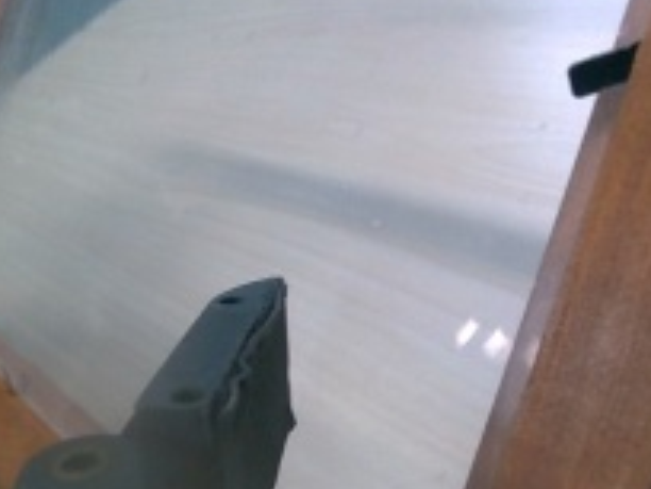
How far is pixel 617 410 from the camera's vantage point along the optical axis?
7.2cm

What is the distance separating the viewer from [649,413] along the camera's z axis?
2.77 inches

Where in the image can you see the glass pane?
[365,225]

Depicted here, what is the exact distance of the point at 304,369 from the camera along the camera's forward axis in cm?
21.0

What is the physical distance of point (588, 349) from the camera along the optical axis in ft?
0.243

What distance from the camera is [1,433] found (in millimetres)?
177

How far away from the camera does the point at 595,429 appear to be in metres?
0.072

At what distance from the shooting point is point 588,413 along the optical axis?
7.3cm
